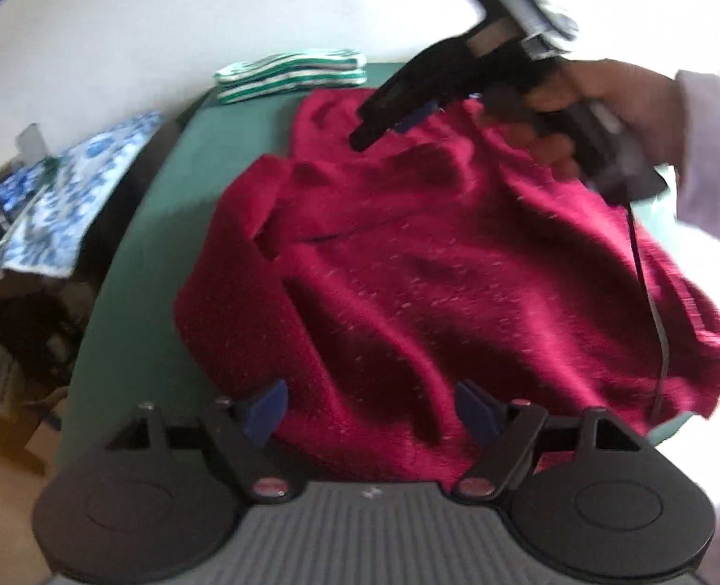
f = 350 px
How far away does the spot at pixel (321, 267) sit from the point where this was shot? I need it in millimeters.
About 246mm.
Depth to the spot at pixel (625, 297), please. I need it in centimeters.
About 22.1cm.
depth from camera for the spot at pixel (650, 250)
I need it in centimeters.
About 24.4cm.
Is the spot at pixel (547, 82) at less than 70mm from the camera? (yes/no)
No.
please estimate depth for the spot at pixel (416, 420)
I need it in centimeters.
About 17.6cm.
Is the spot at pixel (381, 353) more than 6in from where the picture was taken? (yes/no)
Yes.
